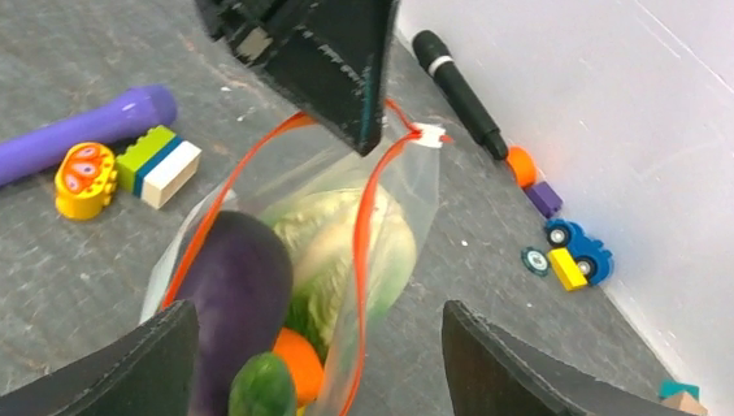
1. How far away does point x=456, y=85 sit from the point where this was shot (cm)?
79.5 cm
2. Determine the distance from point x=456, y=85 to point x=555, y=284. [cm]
30.3 cm
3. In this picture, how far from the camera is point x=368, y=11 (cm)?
22.0 cm
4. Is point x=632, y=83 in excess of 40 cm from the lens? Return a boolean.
true
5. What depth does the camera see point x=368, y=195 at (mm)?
274 mm
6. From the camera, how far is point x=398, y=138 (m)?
0.267 m
